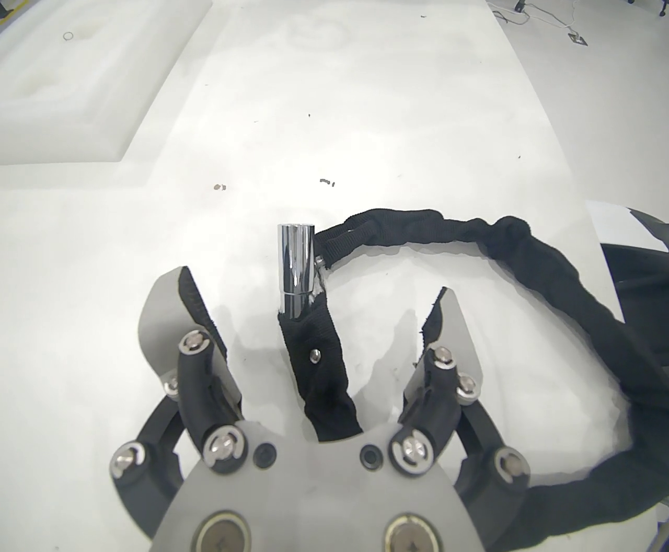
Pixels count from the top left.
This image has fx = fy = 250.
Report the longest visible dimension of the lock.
around 4.6 centimeters
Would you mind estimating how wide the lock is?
1.9 centimeters, roughly.
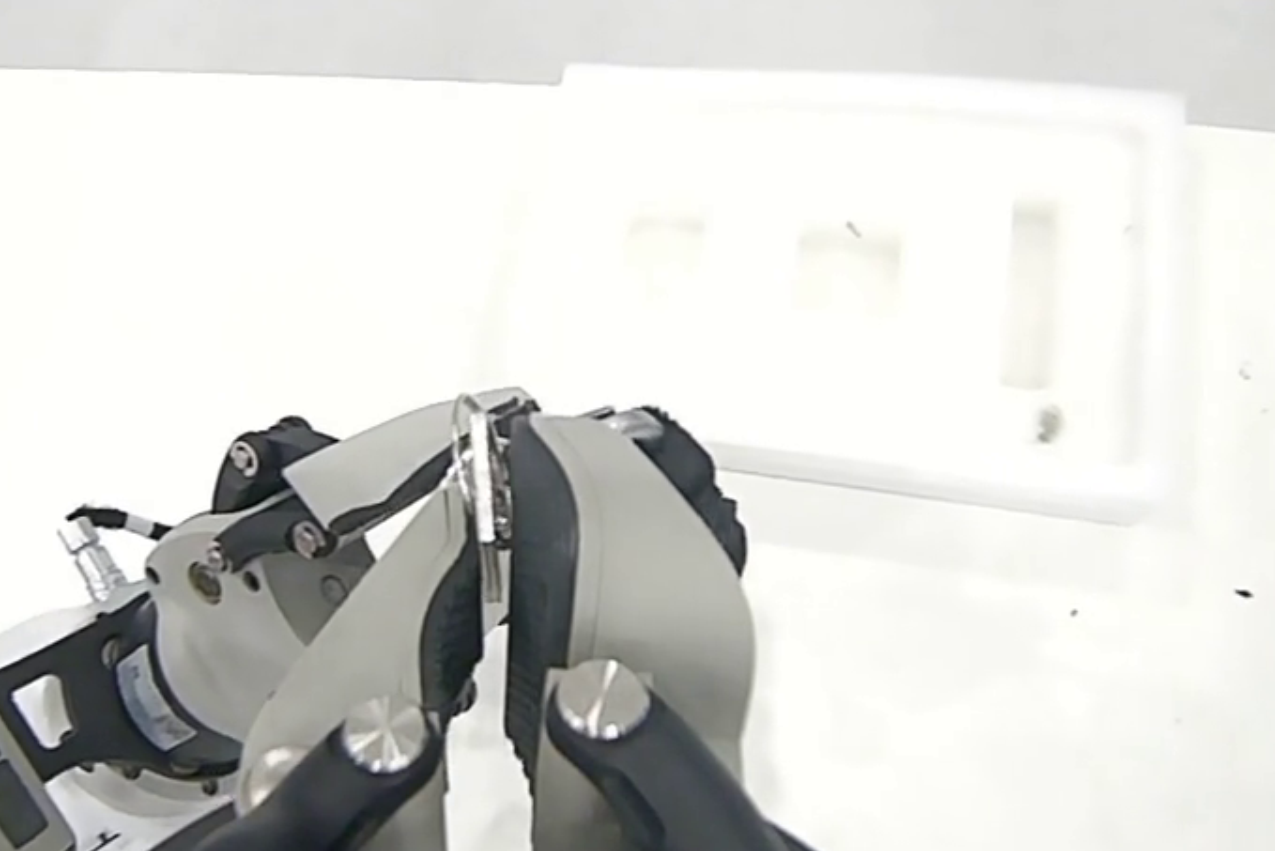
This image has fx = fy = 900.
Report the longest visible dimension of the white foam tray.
around 30.5 centimeters
